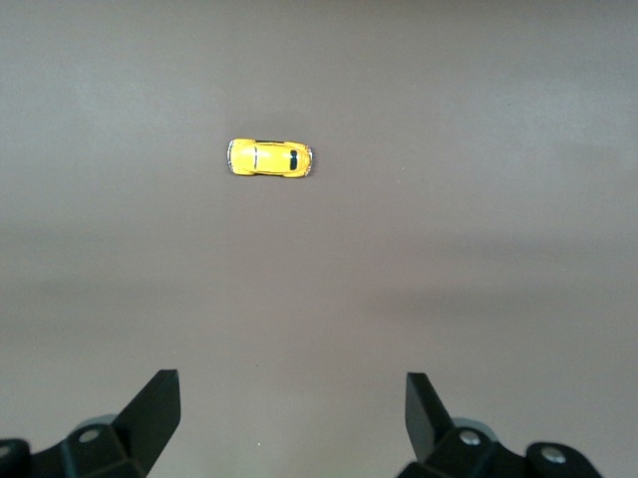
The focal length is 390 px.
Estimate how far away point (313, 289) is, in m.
0.568
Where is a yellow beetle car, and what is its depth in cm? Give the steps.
Position in the image: (251, 156)
Edge pixels: (227, 156), (312, 159)
Size in pixels = sqrt((312 - 227)^2 + (159 - 156)^2) = 85 px
Actual size ≈ 11.2 cm
Depth = focal length * actual size / size in pixels = 390 * 11.2 / 85 = 51.4 cm
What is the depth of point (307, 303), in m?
0.572
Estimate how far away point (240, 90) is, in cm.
51.3
